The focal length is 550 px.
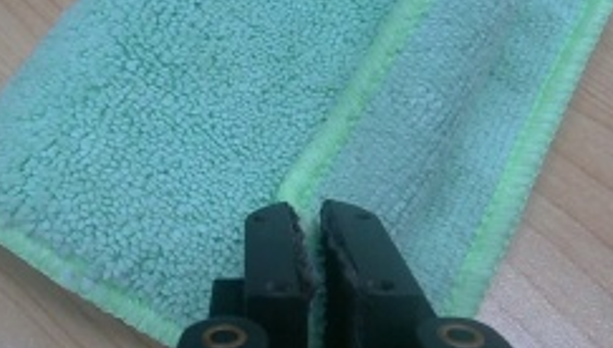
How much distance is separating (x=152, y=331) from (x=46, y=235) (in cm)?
2.8

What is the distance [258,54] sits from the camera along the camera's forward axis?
0.132 m

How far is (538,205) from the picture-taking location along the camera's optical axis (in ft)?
0.396

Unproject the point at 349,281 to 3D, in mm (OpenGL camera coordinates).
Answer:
(6, -15, -78)

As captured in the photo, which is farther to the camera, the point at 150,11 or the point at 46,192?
the point at 150,11

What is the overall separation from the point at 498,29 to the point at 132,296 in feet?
0.318

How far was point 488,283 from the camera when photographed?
0.344ft

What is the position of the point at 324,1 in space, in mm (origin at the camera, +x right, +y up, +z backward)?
(4, 43, -141)

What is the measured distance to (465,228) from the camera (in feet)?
0.339

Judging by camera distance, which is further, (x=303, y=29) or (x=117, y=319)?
(x=303, y=29)

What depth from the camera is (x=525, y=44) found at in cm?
12.9

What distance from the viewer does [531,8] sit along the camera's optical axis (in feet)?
0.441

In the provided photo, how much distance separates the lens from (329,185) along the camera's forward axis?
110 mm

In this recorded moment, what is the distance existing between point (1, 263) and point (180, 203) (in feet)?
0.179

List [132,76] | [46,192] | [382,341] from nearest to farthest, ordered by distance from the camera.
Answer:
1. [382,341]
2. [46,192]
3. [132,76]

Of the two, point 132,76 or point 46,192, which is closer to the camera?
point 46,192

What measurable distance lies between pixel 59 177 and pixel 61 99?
0.074 feet

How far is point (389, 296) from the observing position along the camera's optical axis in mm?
73

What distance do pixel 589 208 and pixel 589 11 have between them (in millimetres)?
45

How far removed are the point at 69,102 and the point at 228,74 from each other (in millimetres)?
36

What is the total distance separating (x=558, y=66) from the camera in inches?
4.91

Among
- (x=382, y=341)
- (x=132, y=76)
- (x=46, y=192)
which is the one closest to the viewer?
(x=382, y=341)

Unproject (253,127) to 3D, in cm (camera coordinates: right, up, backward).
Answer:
(-1.2, 1.0, -12.0)
